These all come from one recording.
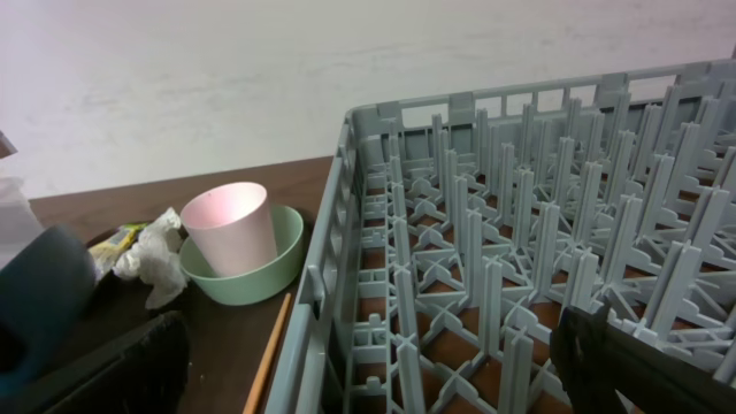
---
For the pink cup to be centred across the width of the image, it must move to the right.
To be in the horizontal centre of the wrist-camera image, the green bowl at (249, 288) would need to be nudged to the right.
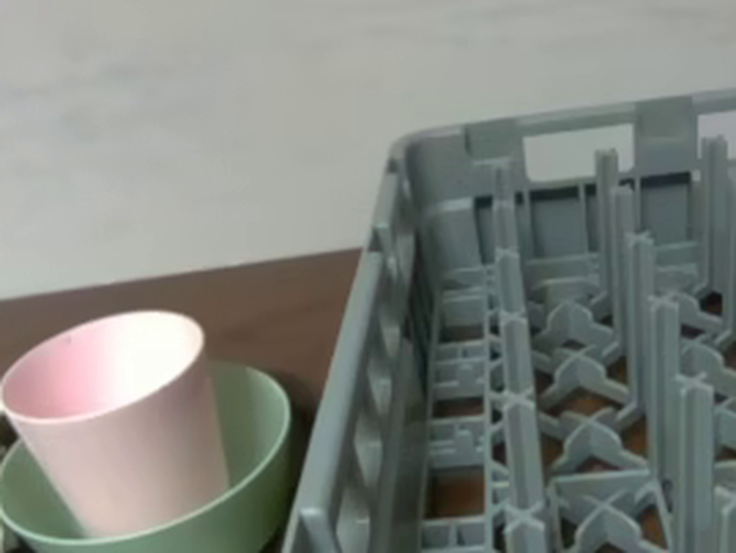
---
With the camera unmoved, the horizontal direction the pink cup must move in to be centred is right.
